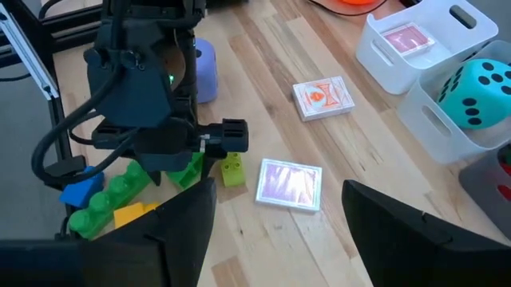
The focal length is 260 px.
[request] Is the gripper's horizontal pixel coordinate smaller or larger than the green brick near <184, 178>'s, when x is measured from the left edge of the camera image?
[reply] Larger
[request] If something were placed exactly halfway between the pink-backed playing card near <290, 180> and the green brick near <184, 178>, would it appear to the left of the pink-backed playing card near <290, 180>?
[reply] Yes
